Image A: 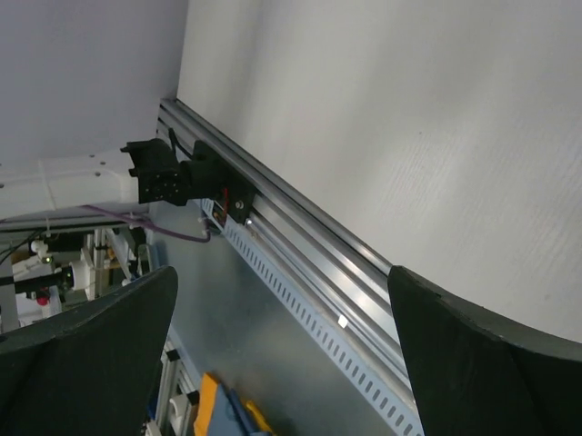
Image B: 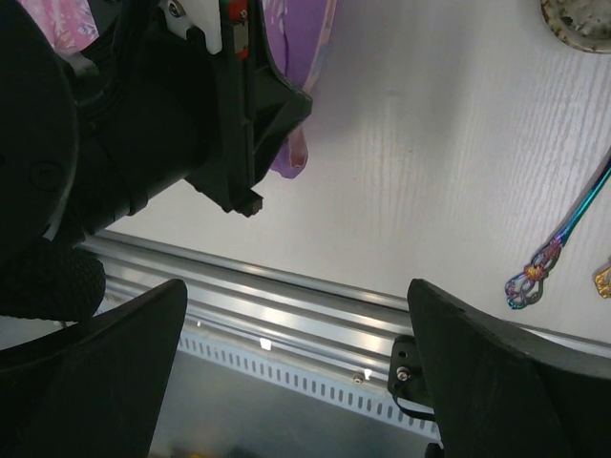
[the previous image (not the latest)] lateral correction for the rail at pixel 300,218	Right
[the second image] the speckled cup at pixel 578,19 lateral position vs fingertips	16.1cm to the right
